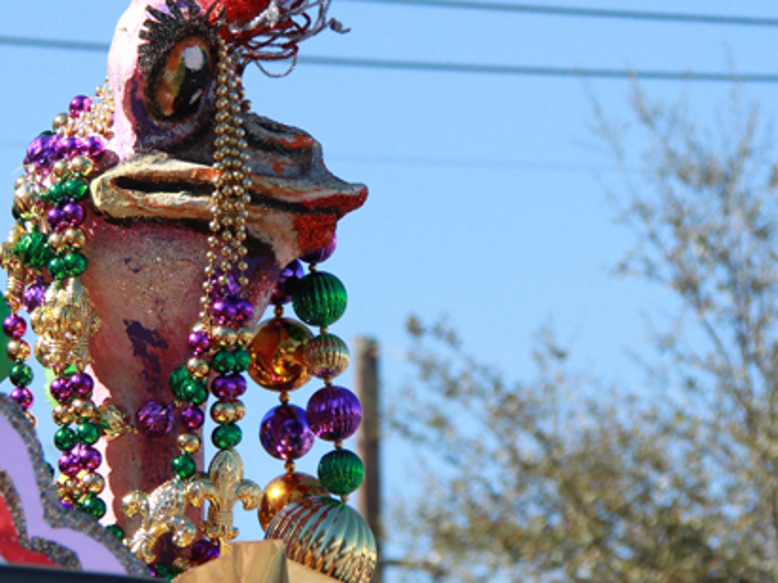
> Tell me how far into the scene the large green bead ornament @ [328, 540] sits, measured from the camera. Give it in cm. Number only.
320.4
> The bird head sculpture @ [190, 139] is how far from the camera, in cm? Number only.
325.3
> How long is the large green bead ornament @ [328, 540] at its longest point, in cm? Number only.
12.5
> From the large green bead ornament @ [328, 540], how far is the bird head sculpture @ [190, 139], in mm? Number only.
479
